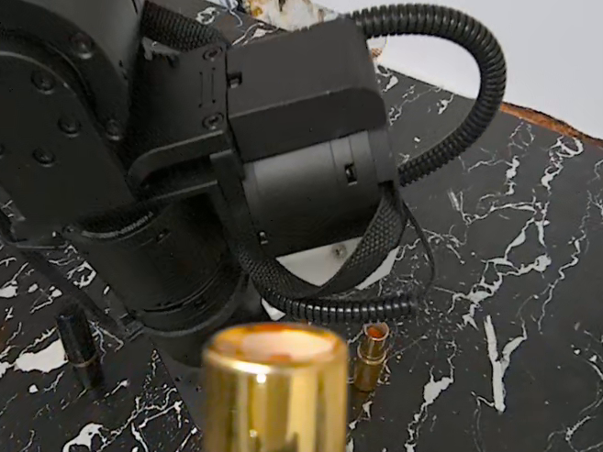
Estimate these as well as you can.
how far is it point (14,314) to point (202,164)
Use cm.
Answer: 33.9
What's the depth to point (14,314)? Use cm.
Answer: 46.8
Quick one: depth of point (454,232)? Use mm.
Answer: 549
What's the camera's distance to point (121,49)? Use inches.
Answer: 6.8
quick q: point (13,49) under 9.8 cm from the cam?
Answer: no
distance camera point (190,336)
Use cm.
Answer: 25.2
